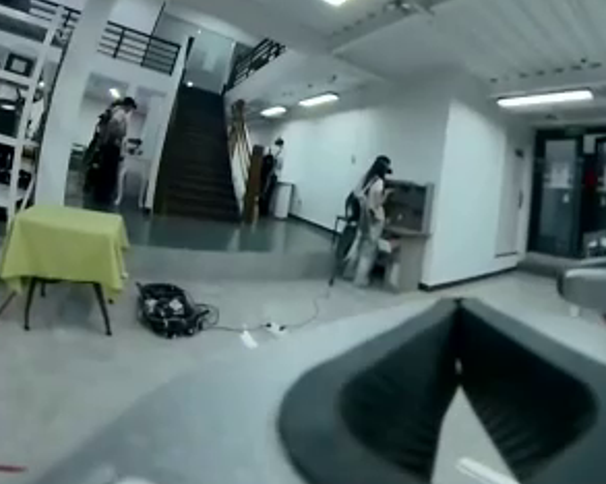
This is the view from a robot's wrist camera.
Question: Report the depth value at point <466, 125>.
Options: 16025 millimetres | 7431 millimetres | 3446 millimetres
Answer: 3446 millimetres

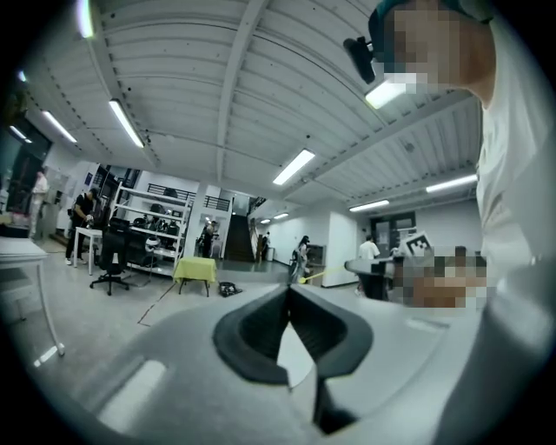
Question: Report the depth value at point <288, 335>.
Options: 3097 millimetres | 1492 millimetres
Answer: 1492 millimetres

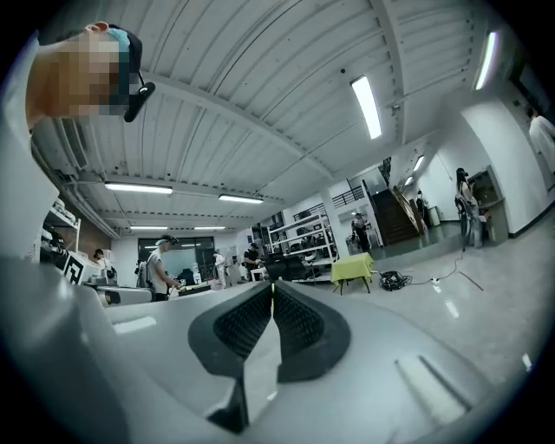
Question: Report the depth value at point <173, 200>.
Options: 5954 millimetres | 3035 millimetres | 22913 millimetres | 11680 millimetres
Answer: 3035 millimetres

